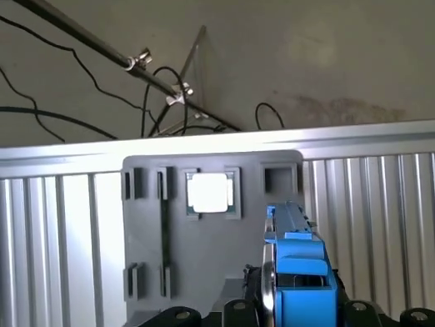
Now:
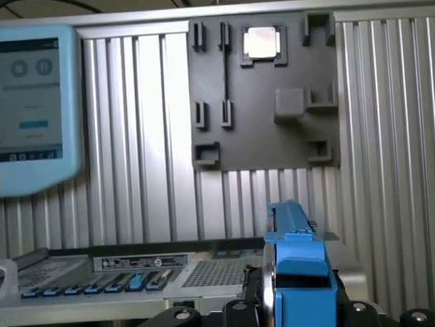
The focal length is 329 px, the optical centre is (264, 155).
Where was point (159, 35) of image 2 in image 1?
[88, 174]
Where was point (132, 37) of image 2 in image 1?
[56, 176]
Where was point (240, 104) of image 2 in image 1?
[185, 266]
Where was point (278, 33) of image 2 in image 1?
[231, 181]
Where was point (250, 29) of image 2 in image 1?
[195, 176]
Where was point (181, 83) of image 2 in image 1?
[114, 235]
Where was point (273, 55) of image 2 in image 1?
[224, 209]
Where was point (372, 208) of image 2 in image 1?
out of view
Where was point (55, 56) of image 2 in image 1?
out of view
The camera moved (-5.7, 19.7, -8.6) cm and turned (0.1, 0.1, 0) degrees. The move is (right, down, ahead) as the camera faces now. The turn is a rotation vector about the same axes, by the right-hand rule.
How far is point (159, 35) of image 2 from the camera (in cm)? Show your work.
In image 1: (88, 174)
Lens distortion: small
Without the rotation = (88, 174) rotated by (-0.1, -0.1, 0) degrees = (87, 175)
Disparity in y = 175 - 35 = 140 px
Pixels from centre = 175 - 155 = 20 px
Depth = (focal length * move down - pixels from centre * move ahead) / disparity = (329 * 19.7 - 20 * (-8.6)) / 140 = (6481.3 - (-172)) / 140 = 6653.3 / 140 = 47.5 cm
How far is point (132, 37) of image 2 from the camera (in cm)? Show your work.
In image 1: (56, 176)
Lens distortion: small
Without the rotation = (56, 176) rotated by (-0.1, -0.1, 0) degrees = (55, 177)
Disparity in y = 177 - 37 = 140 px
Pixels from centre = 177 - 155 = 22 px
Depth = (focal length * move down - pixels from centre * move ahead) / disparity = (329 * 19.7 - 22 * (-8.6)) / 140 = (6481.3 - (-189.2)) / 140 = 6670.5 / 140 = 47.6 cm
